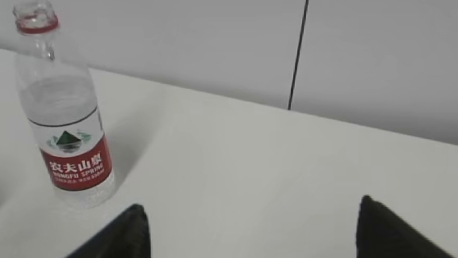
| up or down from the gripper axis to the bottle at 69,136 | down |
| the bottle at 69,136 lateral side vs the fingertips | left |
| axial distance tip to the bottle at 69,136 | 9.7 in |
